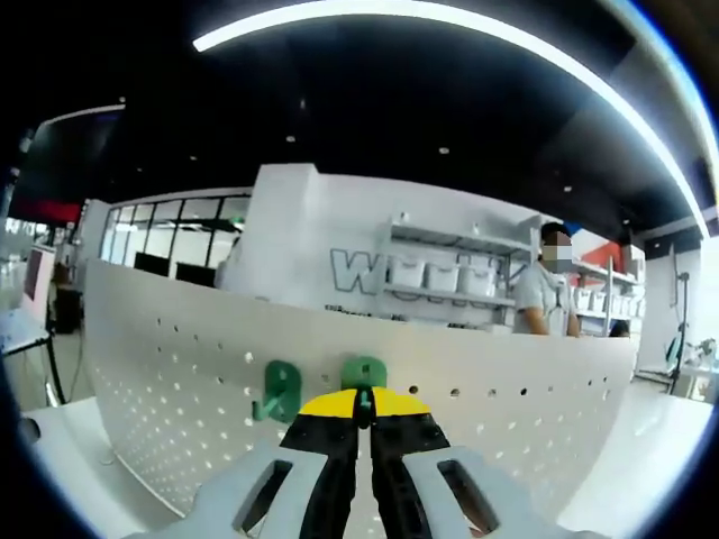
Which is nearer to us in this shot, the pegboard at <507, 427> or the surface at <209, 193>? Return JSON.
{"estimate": "pegboard at <507, 427>"}
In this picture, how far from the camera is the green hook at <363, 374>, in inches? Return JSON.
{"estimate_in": 4.9}
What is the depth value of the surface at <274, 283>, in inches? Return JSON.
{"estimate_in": 95.7}
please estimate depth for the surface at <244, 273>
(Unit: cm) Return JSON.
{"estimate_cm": 236.7}
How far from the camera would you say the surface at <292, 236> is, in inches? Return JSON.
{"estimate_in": 97.6}
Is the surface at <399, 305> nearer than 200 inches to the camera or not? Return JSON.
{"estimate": true}
